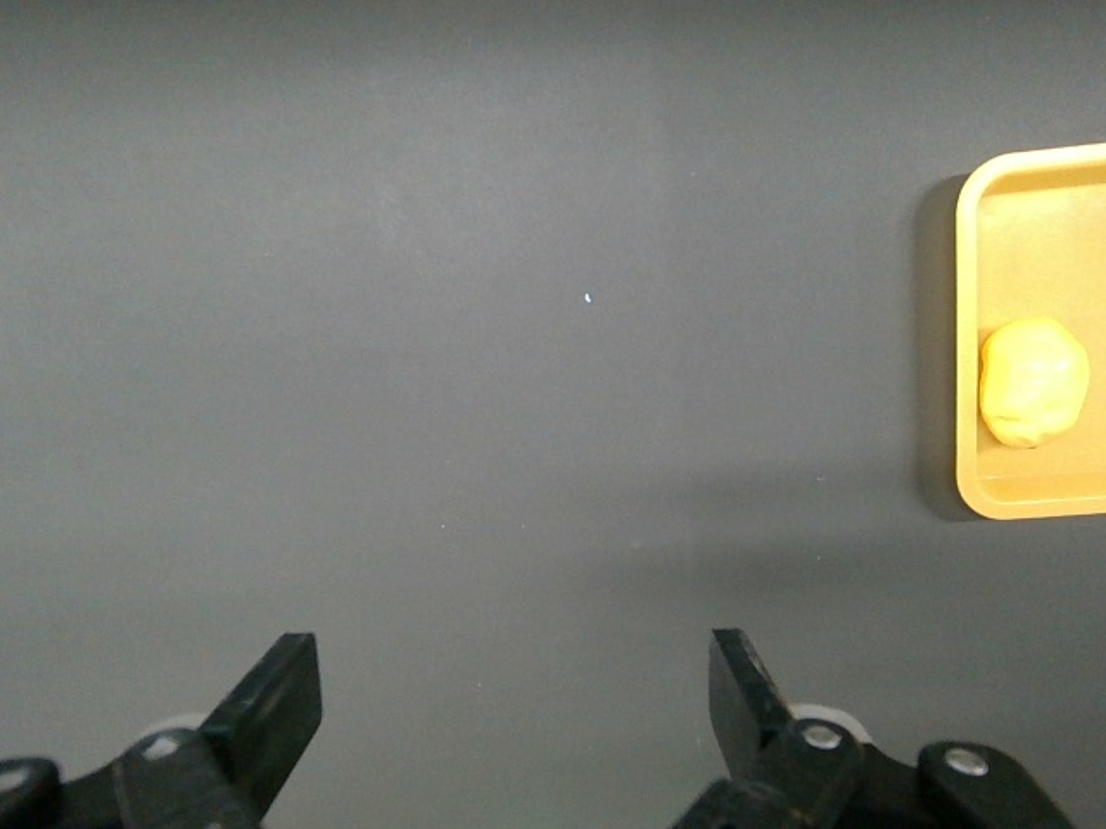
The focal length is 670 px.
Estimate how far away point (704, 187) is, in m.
0.499
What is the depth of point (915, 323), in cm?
50.5
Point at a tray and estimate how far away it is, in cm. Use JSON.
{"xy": [968, 346], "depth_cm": 47.9}
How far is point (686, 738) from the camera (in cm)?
56.9
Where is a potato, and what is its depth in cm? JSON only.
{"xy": [1032, 382], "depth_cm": 45.5}
